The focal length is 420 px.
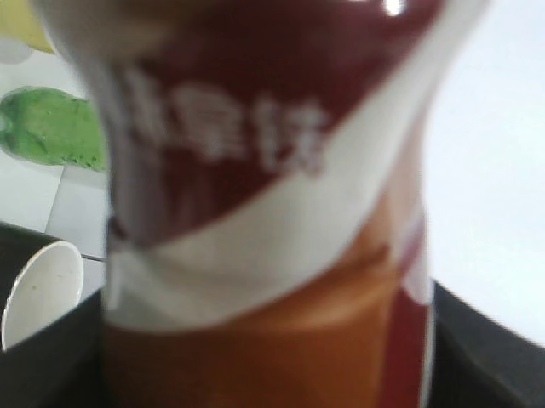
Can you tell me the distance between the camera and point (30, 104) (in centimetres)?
23.1

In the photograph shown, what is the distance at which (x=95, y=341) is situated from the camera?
0.241ft

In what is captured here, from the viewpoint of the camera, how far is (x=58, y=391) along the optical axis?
0.06 metres

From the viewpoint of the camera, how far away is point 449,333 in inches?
2.94

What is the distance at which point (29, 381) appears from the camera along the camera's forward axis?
0.202 ft

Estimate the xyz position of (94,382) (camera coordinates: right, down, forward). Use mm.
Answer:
(-29, 31, 68)

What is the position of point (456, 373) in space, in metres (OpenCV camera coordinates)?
(0.028, 0.029, 0.065)

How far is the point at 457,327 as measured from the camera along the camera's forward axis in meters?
0.08

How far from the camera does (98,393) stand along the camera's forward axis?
0.07 meters

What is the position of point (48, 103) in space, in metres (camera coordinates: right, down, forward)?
(-0.125, -0.047, 0.233)

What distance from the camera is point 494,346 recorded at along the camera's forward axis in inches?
2.77

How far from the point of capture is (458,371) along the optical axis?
0.212ft

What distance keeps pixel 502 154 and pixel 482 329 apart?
0.39m
